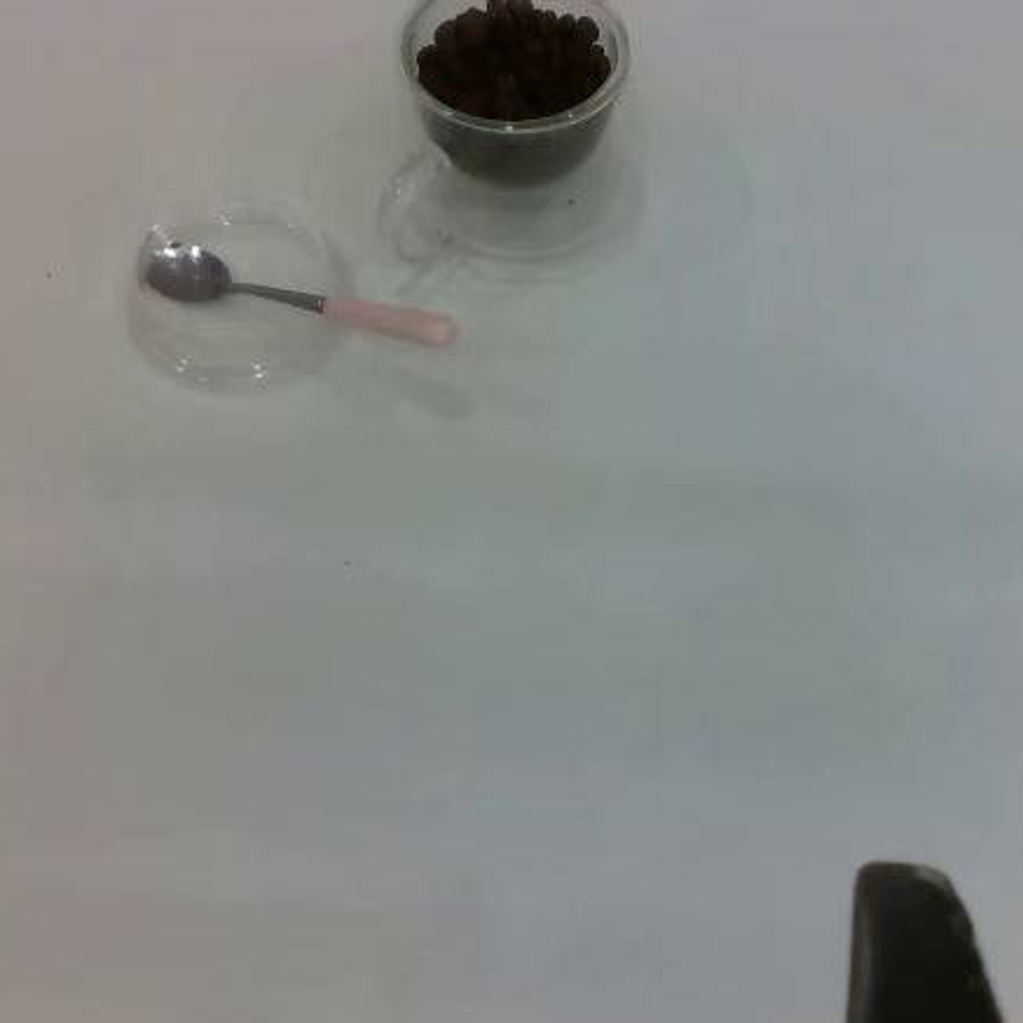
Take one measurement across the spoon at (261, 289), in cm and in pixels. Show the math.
Real size ~ 12.8 cm
Endpoints: (147, 264), (456, 333)
Size in pixels = sqrt((456 - 147)**2 + (333 - 264)**2) = 317 px
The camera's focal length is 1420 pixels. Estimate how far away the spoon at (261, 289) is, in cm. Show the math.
Depth = focal length * real size / size in pixels = 1420 * 12.8 / 317 = 57.3 cm
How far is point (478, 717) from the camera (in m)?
0.49
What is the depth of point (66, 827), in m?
0.47
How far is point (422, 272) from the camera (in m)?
0.58
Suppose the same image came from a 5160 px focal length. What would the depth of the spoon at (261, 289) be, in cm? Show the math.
Depth = focal length * real size / size in pixels = 5160 * 12.8 / 317 = 208.4 cm
